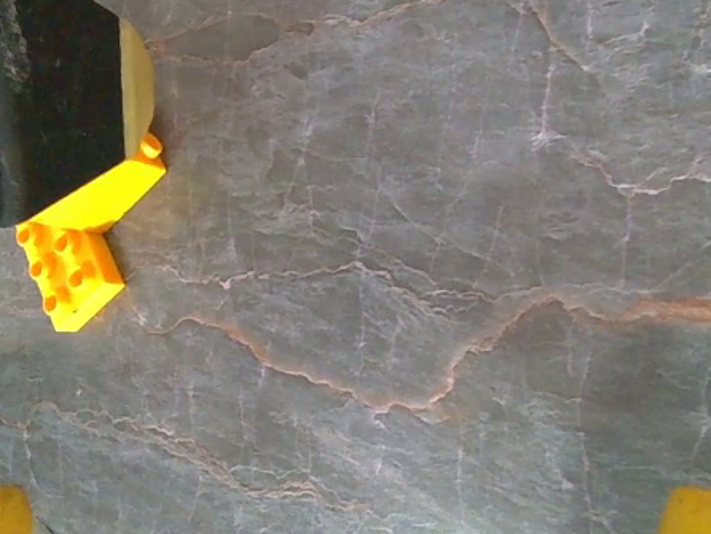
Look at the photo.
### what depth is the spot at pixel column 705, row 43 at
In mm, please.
149 mm.

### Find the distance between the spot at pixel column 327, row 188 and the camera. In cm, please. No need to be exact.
19 cm.

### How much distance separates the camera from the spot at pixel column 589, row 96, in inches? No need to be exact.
6 in.

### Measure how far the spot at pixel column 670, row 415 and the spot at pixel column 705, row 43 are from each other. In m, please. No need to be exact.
0.09 m.

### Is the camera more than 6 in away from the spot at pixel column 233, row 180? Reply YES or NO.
YES.

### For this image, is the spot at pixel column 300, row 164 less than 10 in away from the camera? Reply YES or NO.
YES.

